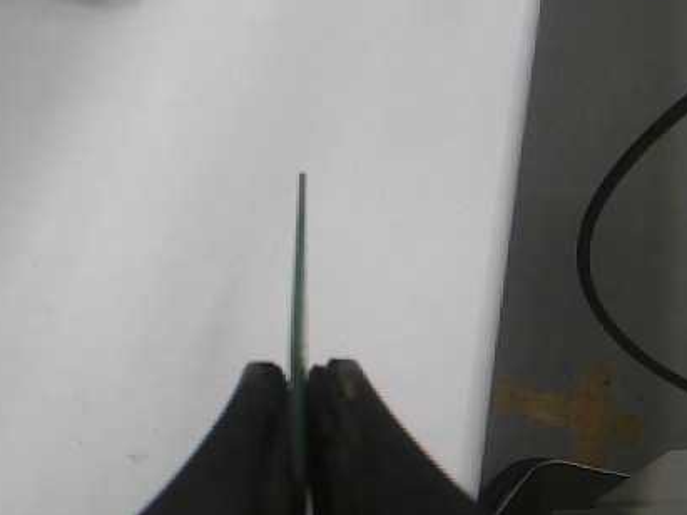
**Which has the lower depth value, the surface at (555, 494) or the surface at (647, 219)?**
surface at (555, 494)

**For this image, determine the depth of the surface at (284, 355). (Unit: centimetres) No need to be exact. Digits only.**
29

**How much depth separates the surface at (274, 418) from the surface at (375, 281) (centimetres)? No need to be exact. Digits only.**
20

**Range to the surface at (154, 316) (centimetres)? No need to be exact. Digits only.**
30

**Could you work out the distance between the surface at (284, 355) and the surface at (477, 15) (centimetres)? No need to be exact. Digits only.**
19

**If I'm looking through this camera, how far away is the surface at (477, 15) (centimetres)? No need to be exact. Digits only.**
38

